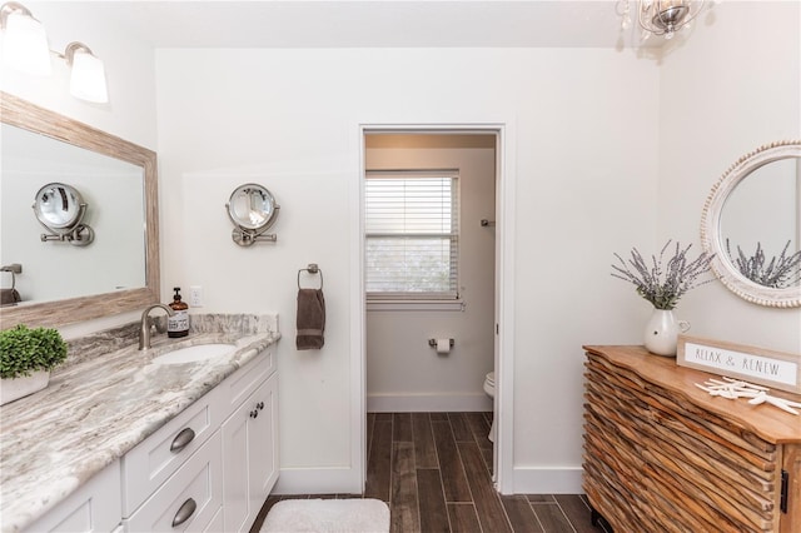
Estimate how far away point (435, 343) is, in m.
2.88
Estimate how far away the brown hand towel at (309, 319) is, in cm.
177.5
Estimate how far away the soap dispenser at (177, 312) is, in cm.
176.3
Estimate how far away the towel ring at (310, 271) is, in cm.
186.1
